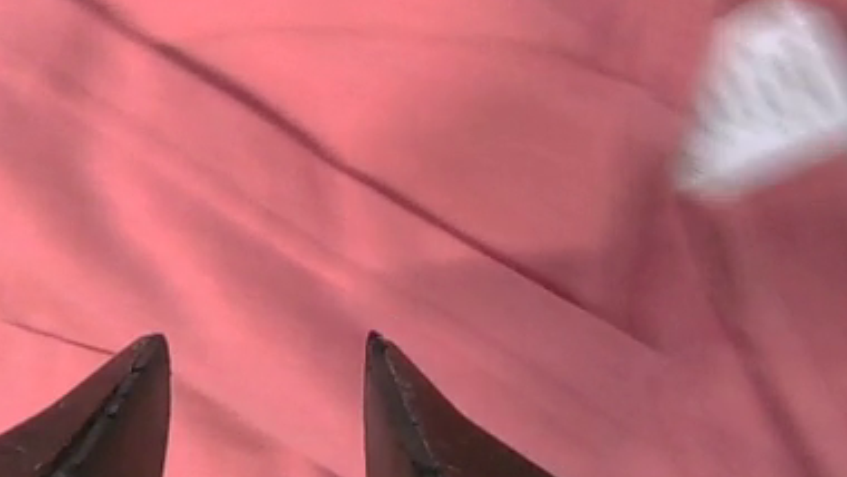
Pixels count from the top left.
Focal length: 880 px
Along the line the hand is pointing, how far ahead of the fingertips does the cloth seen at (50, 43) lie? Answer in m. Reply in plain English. 0.096 meters along the approach axis.
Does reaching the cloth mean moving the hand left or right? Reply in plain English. Should be left.
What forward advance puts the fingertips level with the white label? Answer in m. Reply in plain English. The white label is 0.036 meters ahead.
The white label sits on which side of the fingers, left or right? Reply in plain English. Looks like right.
